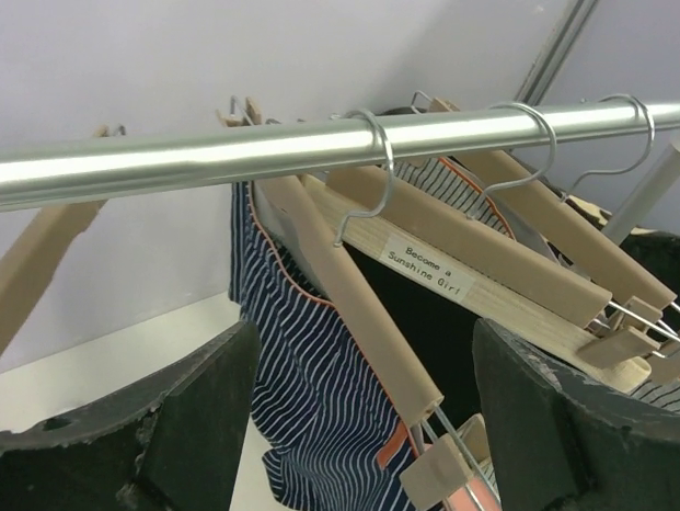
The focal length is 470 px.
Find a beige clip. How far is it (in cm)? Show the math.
Location: (436, 476)
Opposite edges: (421, 455), (449, 495)
Span in the image = √((449 - 421)² + (495 - 455)²) = 49 px
True span ≈ 2.1 cm
Distance = focal length × true span / span in the image = 470 × 2.1 / 49 = 20.1 cm
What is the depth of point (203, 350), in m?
0.11
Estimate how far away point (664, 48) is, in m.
0.68
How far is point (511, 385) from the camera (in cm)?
10.4
